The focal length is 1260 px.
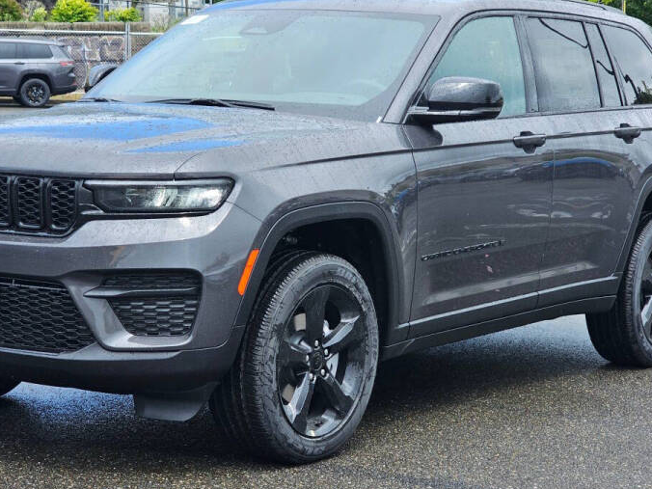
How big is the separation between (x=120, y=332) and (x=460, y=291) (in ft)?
5.71

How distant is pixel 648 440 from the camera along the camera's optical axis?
17.7ft

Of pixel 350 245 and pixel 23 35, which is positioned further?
pixel 23 35

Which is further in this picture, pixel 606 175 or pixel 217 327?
pixel 606 175

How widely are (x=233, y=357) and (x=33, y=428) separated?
3.85 ft

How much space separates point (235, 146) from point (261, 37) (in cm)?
140

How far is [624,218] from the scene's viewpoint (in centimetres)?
647

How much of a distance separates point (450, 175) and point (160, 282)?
5.10 feet

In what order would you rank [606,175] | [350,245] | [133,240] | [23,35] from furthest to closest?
[23,35]
[606,175]
[350,245]
[133,240]

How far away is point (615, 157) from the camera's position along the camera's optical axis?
6.37 meters

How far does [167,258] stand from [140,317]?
24 centimetres

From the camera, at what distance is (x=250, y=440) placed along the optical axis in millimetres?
4625

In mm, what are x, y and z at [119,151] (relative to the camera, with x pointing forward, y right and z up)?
(4277, -704, 315)

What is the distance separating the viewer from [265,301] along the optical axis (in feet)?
15.0

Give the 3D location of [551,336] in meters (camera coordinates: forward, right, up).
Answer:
(7.66, 1.35, -0.55)

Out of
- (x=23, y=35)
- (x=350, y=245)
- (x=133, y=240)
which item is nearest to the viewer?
(x=133, y=240)

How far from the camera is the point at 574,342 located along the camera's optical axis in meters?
7.52

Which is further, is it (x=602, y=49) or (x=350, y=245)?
(x=602, y=49)

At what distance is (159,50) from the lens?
6.15 metres

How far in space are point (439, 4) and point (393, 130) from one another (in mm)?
858

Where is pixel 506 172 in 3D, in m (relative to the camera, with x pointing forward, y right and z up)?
(5.62, 0.80, 0.32)

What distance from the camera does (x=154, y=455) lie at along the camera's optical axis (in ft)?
15.9

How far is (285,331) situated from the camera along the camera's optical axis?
4.63 metres
